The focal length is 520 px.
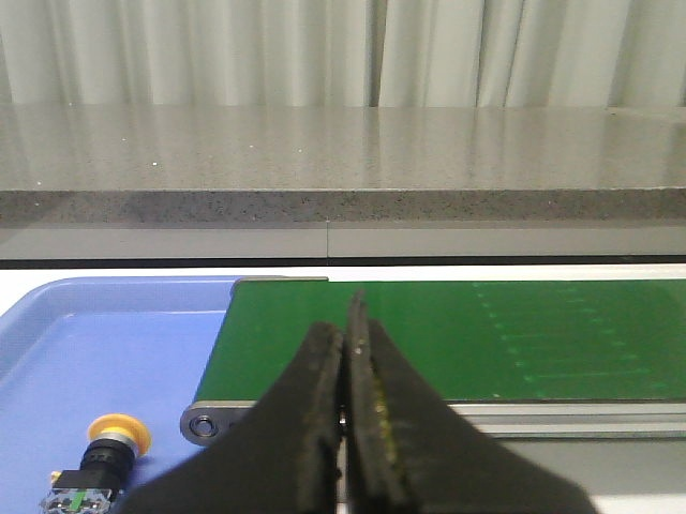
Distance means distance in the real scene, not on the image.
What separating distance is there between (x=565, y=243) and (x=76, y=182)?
1.864 feet

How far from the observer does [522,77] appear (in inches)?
45.00

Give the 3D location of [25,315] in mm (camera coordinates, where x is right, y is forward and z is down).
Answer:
(-276, 459, 71)

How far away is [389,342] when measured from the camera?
0.101 meters

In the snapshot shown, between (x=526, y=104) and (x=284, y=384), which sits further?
(x=526, y=104)

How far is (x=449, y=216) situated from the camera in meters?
0.603

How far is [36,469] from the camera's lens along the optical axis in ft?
1.101

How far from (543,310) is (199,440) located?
0.852ft

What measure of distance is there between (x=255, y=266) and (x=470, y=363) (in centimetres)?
34.7

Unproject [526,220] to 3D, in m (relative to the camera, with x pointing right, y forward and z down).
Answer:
(0.210, 0.606, -0.015)

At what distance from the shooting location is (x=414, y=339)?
361mm

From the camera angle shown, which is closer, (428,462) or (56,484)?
(428,462)

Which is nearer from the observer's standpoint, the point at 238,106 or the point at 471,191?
the point at 471,191

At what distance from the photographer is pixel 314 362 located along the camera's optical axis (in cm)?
9.4

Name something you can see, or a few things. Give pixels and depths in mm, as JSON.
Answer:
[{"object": "blue tray", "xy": [129, 352], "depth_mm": 452}, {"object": "green conveyor belt", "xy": [515, 337], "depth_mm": 363}, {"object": "button", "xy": [102, 458], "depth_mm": 306}]

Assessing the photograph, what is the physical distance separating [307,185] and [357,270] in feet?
0.374

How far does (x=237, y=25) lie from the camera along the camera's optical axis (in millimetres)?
1078

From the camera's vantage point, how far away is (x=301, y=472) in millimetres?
62
